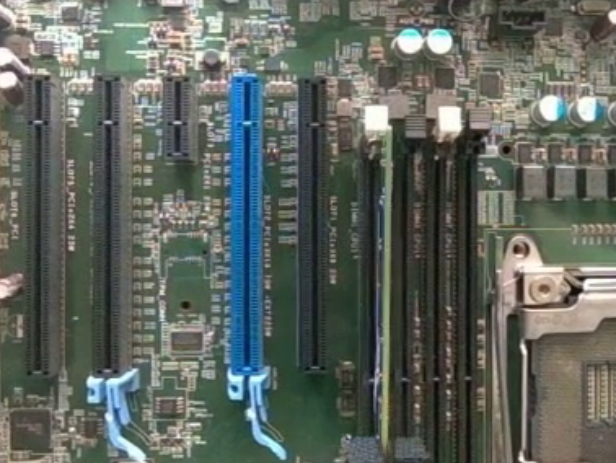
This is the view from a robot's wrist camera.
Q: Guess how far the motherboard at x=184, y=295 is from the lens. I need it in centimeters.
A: 20.6
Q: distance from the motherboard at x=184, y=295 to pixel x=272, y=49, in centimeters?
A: 8.3
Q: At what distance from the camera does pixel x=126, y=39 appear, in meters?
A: 0.205
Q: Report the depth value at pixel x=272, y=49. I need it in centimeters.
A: 20.6
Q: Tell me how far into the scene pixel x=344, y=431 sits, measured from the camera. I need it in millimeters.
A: 207
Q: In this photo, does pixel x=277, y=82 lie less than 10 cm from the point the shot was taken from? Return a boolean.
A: False
